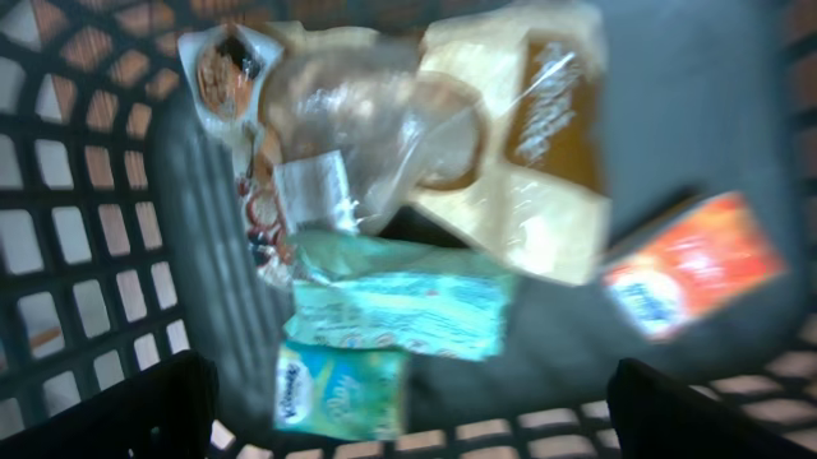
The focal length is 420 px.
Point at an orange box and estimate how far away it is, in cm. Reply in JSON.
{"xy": [696, 260], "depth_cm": 22.3}
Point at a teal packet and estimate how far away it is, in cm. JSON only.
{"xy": [397, 300], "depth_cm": 22.6}
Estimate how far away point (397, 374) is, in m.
0.241
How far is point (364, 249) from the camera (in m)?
0.221
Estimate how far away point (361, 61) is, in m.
0.211
